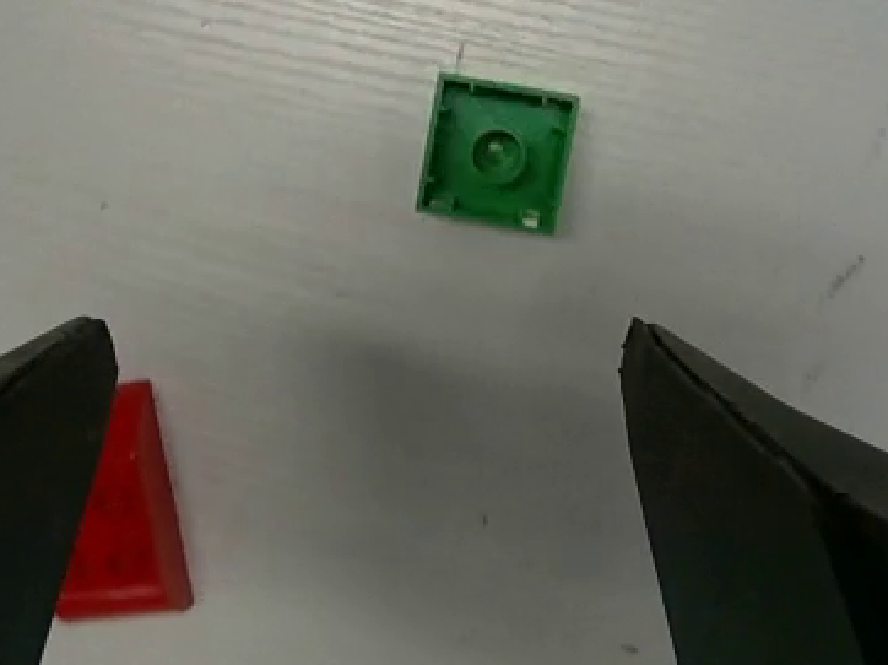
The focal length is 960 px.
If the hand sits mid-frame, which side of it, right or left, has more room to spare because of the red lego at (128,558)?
right
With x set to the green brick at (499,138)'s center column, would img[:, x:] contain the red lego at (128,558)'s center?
no
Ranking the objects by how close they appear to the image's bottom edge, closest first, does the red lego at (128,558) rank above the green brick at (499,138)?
yes
